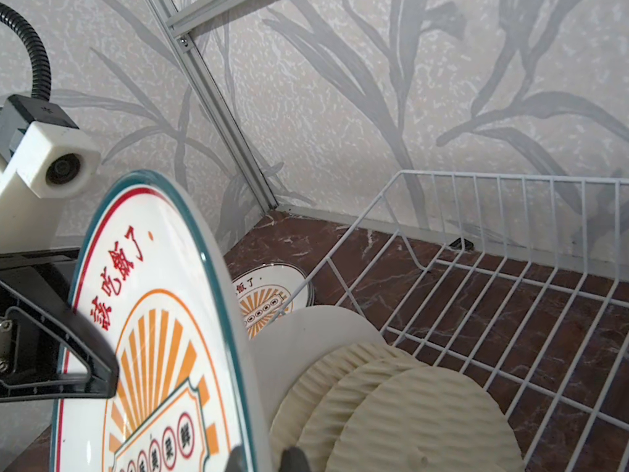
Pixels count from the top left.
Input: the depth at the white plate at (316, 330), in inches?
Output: about 13.1 inches
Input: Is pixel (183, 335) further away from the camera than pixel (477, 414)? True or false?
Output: false
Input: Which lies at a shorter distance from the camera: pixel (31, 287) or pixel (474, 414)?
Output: pixel (31, 287)
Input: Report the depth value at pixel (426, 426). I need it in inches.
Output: about 11.1 inches
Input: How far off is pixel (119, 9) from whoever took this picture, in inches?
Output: about 27.7 inches
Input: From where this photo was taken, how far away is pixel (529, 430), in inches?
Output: about 15.3 inches
